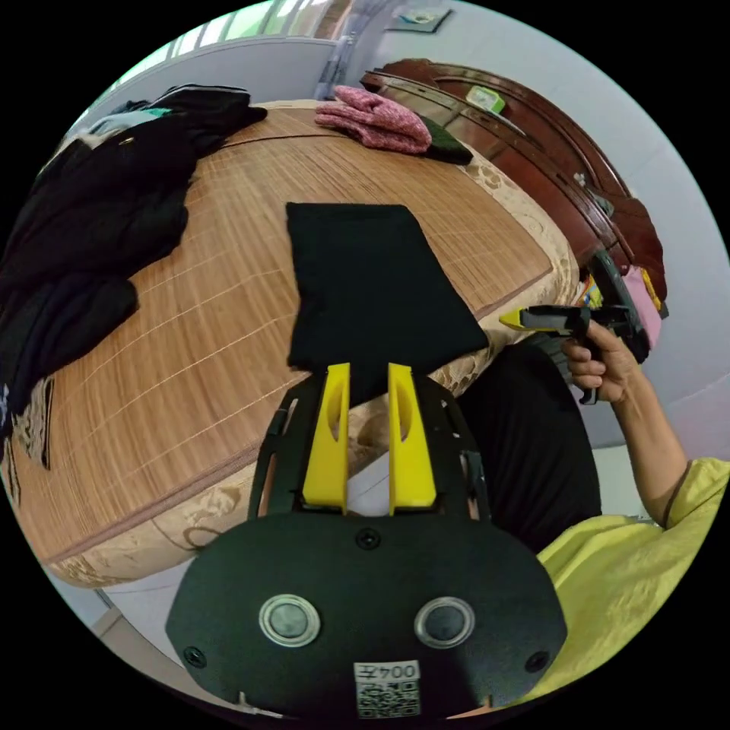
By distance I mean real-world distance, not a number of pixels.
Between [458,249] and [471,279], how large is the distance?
0.07 meters

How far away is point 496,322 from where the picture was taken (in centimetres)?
29.4

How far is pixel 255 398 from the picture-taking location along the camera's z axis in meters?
0.17

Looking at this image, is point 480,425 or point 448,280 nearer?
point 448,280

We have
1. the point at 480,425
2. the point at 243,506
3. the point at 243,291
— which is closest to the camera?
the point at 243,506

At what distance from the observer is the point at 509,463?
0.856 feet

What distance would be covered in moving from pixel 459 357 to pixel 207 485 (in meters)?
0.30

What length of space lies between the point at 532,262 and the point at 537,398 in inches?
16.54

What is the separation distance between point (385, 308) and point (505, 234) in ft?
1.66

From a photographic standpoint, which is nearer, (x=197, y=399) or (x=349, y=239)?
(x=197, y=399)

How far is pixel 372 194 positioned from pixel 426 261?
20.0 centimetres

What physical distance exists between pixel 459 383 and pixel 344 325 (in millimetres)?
169

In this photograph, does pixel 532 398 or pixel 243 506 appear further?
pixel 532 398

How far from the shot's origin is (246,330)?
0.18 m

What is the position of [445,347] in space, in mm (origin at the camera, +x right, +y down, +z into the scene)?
(85, -26, 223)

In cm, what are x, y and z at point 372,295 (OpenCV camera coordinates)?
(0.6, -7.8, 21.2)

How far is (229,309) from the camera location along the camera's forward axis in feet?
0.61

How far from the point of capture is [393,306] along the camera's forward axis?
0.22 meters

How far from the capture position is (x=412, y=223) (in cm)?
25.5

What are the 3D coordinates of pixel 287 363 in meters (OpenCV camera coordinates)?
(-0.066, -0.007, 0.173)

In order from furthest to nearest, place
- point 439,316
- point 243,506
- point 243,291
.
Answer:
point 439,316 > point 243,291 > point 243,506

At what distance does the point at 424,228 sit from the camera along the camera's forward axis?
31.4 centimetres

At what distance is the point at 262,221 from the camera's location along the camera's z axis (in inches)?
8.99
